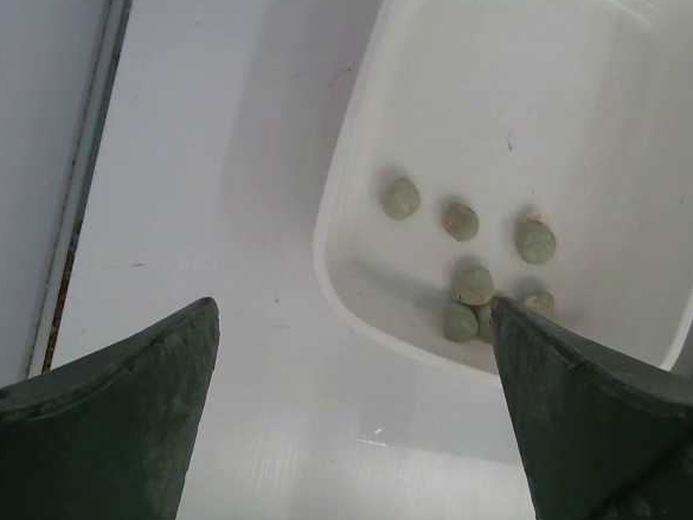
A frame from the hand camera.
1. What is the depth value of the spot at x=282, y=269, in millimetres?
375
2. Report the depth value at the spot at x=523, y=77. Use millimetres.
386
3. What distance is the spot at x=117, y=443 from the camera at, in millimetres?
89
4. From where this photo was taken, how far away is the spot at x=636, y=68, in millimetres?
391
